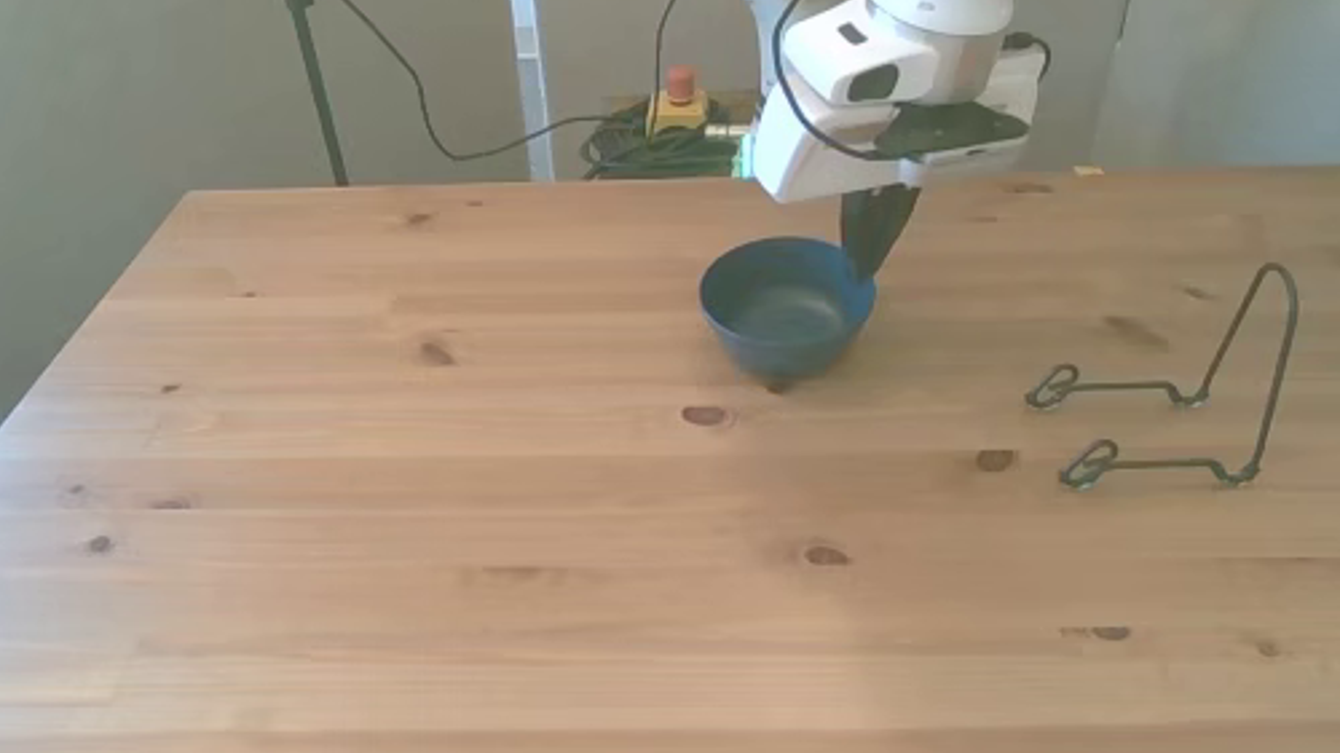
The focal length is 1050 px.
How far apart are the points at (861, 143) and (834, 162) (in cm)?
2.0
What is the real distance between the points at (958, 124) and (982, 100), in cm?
2.1
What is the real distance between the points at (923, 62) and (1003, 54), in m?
0.10
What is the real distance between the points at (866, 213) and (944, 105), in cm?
9.9
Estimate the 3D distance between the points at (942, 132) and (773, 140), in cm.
12.0
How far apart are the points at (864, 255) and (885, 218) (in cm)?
3.3
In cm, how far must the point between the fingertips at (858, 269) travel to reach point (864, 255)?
2.8
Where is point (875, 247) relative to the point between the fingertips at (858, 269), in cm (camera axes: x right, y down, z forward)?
0.6, -1.6, -2.6
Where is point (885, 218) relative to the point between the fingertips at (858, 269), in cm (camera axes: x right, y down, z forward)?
1.0, -3.6, -4.3
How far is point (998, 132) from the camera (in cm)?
71.1
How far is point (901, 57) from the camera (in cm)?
61.1
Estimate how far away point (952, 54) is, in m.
0.61
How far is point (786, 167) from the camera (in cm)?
64.9
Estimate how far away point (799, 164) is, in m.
0.65
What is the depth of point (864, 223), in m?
0.73
